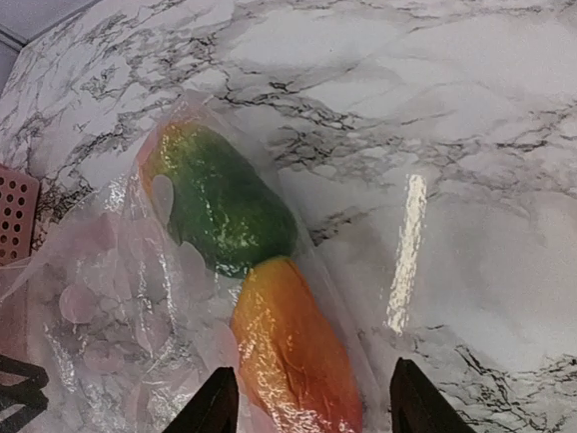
Input: Rotating the picture 90 degrees counterclockwise, which would sit farther right, the mango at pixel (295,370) or the green fruit at pixel (227,212)?
Output: The mango
Input: To look directly at the pink basket at pixel (16,189), should a person sharing the camera's viewpoint turn right or left?
Output: Left
Input: Should a centred tool travel towards or away from the left side of the frame to grab the pink basket at pixel (16,189)?
Output: Towards
